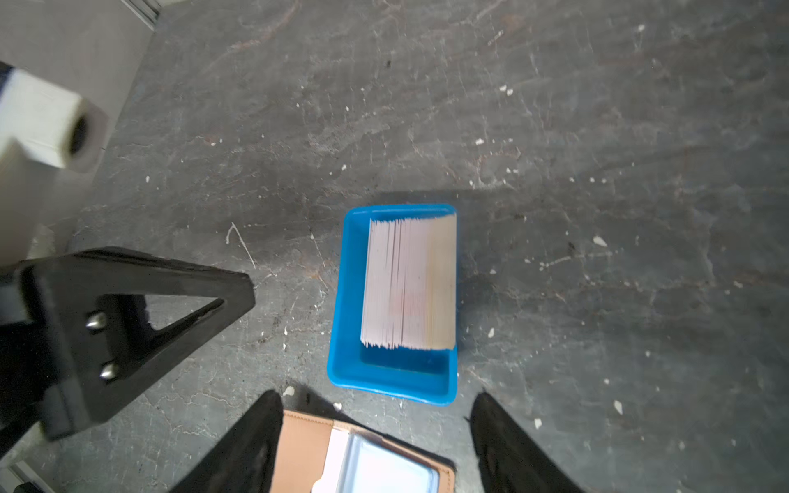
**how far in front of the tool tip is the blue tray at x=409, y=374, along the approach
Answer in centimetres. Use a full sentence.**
Ignoring sideways offset, the blue tray at x=409, y=374 is ahead of the fingertips along the approach axis by 8.5 centimetres.

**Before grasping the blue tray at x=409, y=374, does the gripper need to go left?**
no

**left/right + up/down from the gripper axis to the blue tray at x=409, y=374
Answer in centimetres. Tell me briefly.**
Move 2.1 centimetres to the right and 8.6 centimetres down.

